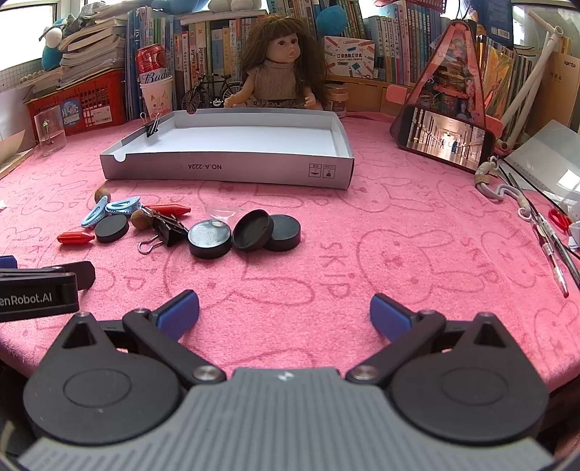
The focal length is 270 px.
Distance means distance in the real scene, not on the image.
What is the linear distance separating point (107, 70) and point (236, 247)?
24.47 inches

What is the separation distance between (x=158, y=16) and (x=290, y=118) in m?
0.464

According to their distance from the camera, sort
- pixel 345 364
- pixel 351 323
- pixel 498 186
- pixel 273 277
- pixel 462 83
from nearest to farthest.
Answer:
pixel 345 364
pixel 351 323
pixel 273 277
pixel 498 186
pixel 462 83

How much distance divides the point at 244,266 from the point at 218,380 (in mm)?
133

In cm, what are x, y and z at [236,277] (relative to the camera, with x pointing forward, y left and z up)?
(17.8, 3.4, -3.2)

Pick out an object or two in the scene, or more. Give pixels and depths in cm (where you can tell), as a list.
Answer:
- model bicycle [218,103]
- paper cup [156,96]: 49.5 cm
- doll [277,73]: 47.1 cm
- phone [446,139]: 36.7 cm
- open black lid [252,230]: 20.2 cm
- shallow white cardboard tray [225,170]: 27.3 cm

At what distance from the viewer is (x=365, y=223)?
0.761 ft

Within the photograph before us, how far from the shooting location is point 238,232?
0.667ft

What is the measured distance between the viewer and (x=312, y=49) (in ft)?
1.499

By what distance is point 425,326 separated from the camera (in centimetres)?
7.6

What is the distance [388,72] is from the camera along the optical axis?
1.739 ft

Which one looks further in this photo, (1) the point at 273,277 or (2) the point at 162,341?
(1) the point at 273,277

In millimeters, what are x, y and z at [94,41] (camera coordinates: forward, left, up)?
(409, 473, 466)

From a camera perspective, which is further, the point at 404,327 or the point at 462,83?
the point at 462,83

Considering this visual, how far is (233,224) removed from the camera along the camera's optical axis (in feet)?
0.733

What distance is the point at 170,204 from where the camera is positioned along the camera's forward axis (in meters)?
0.225

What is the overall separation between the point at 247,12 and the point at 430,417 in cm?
69.4

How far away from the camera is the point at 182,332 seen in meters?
0.118
